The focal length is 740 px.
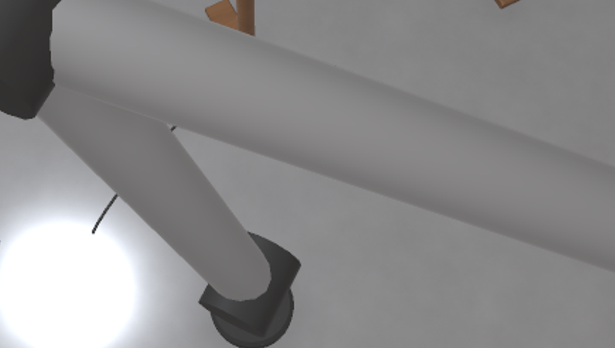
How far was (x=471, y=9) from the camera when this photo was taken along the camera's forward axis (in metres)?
0.899

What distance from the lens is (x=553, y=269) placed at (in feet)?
2.626

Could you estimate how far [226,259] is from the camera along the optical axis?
531mm

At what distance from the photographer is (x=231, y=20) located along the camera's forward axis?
0.864 meters

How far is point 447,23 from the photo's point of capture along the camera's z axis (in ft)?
2.923

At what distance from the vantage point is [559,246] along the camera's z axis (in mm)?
370

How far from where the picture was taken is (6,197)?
2.590ft
